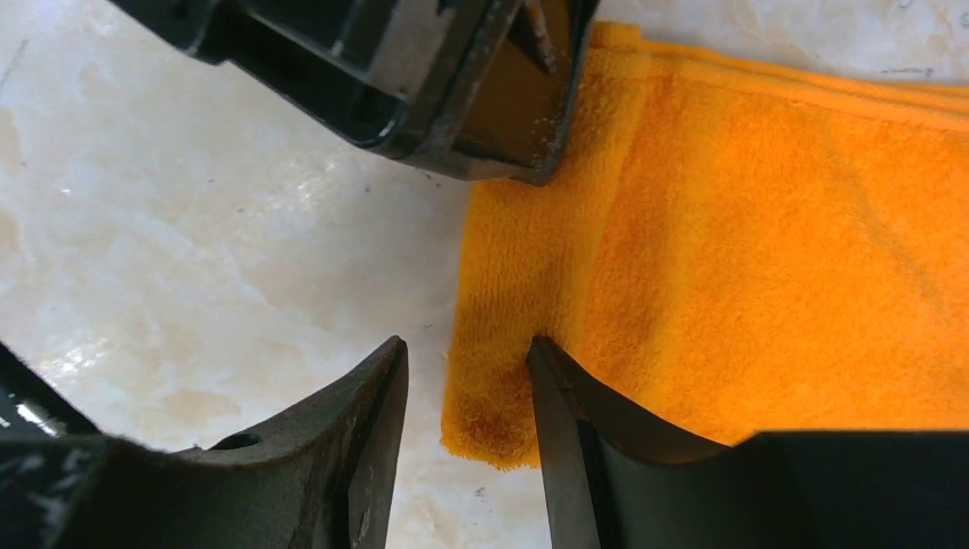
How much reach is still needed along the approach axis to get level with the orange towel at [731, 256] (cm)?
2.4 centimeters
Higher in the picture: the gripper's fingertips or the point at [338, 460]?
the gripper's fingertips
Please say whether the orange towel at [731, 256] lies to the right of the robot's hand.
yes
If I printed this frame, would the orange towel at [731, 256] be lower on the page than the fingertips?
no
